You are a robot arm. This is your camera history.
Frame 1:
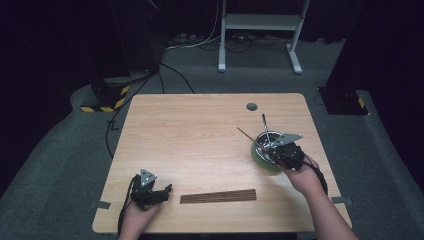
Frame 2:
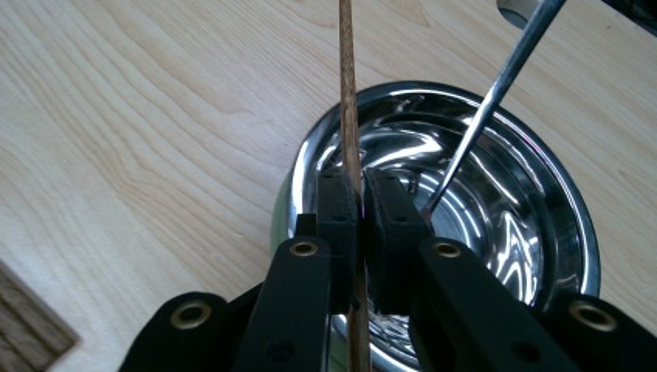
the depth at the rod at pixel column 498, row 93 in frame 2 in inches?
From where the picture was taken, the rod at pixel column 498, row 93 in frame 2 is about 6.5 inches away.

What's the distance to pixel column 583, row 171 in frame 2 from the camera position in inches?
Pixel column 583, row 171 in frame 2 has a depth from the camera of 9.1 inches.

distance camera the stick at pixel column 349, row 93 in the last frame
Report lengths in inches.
The distance from the camera to the stick at pixel column 349, row 93 in the last frame is 4.6 inches.

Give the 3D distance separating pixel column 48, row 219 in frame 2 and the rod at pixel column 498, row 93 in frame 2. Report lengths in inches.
Pixel column 48, row 219 in frame 2 and the rod at pixel column 498, row 93 in frame 2 sit about 9.0 inches from each other.

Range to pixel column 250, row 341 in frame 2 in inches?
The range from the camera to pixel column 250, row 341 in frame 2 is 1.9 inches.

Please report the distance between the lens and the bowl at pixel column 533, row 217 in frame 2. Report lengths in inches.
Along the camera's viewing axis, the bowl at pixel column 533, row 217 in frame 2 is 6.5 inches out.

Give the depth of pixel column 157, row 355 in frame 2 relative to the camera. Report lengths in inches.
The z-distance from the camera to pixel column 157, row 355 in frame 2 is 2.0 inches.

